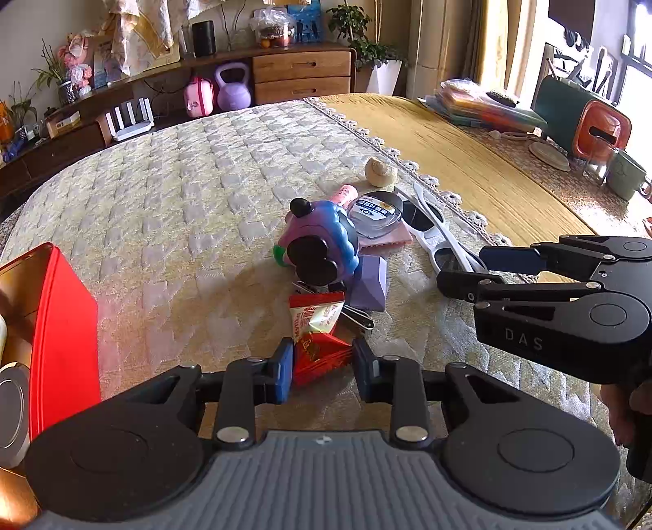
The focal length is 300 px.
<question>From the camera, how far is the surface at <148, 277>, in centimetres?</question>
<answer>The depth is 20.7 cm.</answer>
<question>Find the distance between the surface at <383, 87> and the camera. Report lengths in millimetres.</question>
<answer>Maybe 1447 mm.</answer>
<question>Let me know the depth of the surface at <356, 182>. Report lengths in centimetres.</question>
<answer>The depth is 29.2 cm.</answer>
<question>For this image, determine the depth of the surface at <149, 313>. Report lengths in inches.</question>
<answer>Roughly 7.3 in from the viewpoint.</answer>
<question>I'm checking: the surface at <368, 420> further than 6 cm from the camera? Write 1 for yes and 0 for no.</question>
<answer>1</answer>
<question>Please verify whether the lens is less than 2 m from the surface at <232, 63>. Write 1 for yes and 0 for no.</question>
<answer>1</answer>
